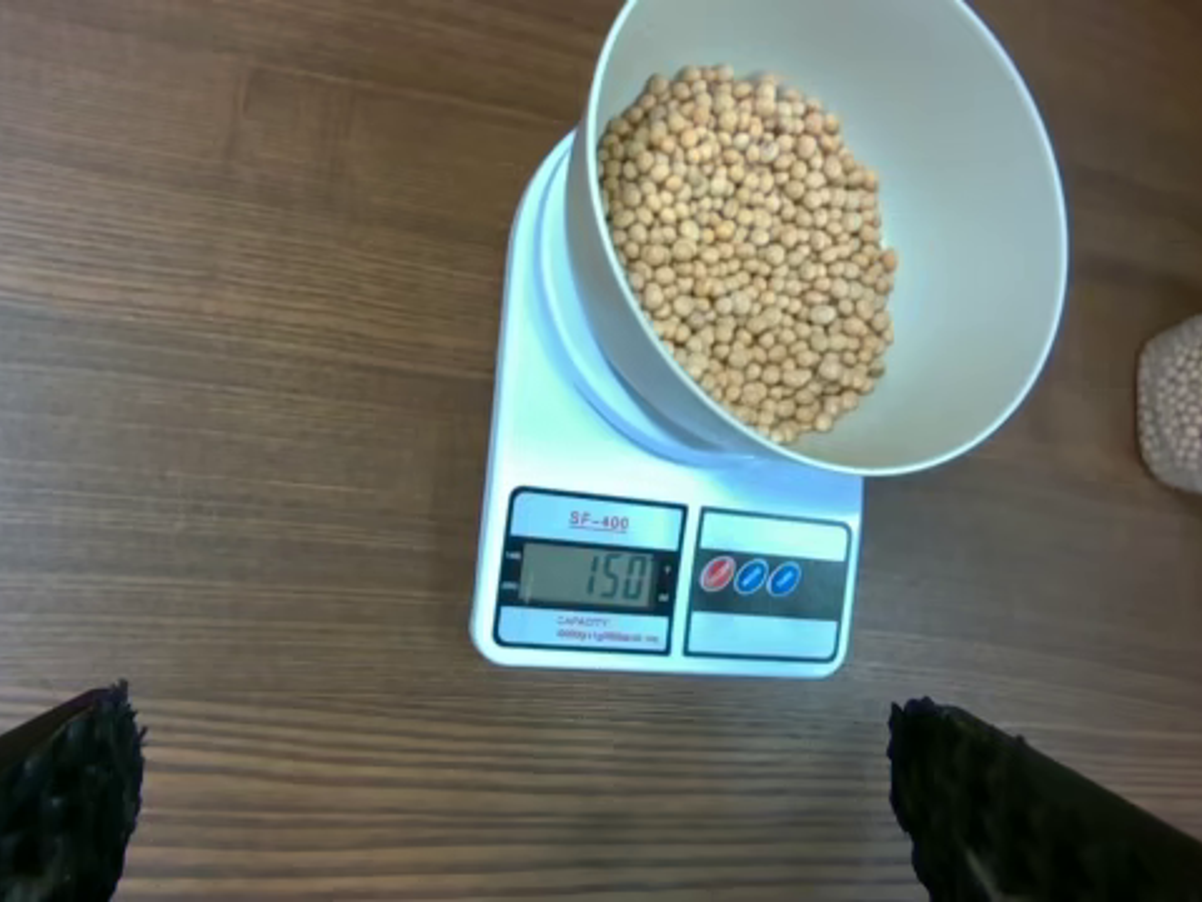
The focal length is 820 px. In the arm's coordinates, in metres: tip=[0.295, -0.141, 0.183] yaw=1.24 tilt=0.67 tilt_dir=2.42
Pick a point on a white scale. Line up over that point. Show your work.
White scale: at (664, 547)
Going straight down, the gripper lands at: (368, 632)
Offset right in the image ~ 0.103 m
Offset up in the image ~ 0.031 m
Image right, in the arm's axes = (cos(yaw), sin(yaw)) = (cos(1.24), sin(1.24)) = (0.325, 0.946)
Image up, in the arm's axes = (-sin(yaw), cos(yaw)) = (-0.946, 0.325)
Move = offset right * image right + offset up * image up = 0.103 * (0.325, 0.946) + 0.031 * (-0.946, 0.325) = (0.004, 0.108) m
New position = tip + move = (0.295, -0.141) + (0.004, 0.108) = (0.299, -0.033) m
Distance to move = sqrt(0.004**2 + 0.108**2) = 0.108 m
Lined up already (within 0.02 m)? 0.108 >= 0.02, so no
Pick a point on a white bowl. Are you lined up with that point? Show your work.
White bowl: at (897, 61)
Going straight down, the gripper lands at: (368, 632)
Offset right in the image ~ 0.162 m
Offset up in the image ~ 0.196 m
Image right, in the arm's axes = (cos(yaw), sin(yaw)) = (cos(1.24), sin(1.24)) = (0.325, 0.946)
Image up, in the arm's axes = (-sin(yaw), cos(yaw)) = (-0.946, 0.325)
Move = offset right * image right + offset up * image up = 0.162 * (0.325, 0.946) + 0.196 * (-0.946, 0.325) = (-0.133, 0.217) m
New position = tip + move = (0.295, -0.141) + (-0.133, 0.217) = (0.162, 0.076) m
Distance to move = sqrt((-0.133)**2 + 0.217**2) = 0.255 m
Lined up (within 0.02 m)? 0.255 >= 0.02, so no
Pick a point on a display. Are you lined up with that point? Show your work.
Display: at (574, 575)
Going straight down, the gripper lands at: (368, 632)
Offset right in the image ~ 0.069 m
Offset up in the image ~ 0.021 m
Image right, in the arm's axes = (cos(yaw), sin(yaw)) = (cos(1.24), sin(1.24)) = (0.325, 0.946)
Image up, in the arm's axes = (-sin(yaw), cos(yaw)) = (-0.946, 0.325)
Move = offset right * image right + offset up * image up = 0.069 * (0.325, 0.946) + 0.021 * (-0.946, 0.325) = (0.003, 0.072) m
New position = tip + move = (0.295, -0.141) + (0.003, 0.072) = (0.298, -0.069) m
Distance to move = sqrt(0.003**2 + 0.072**2) = 0.072 m
Lined up (within 0.02 m)? 0.072 >= 0.02, so no
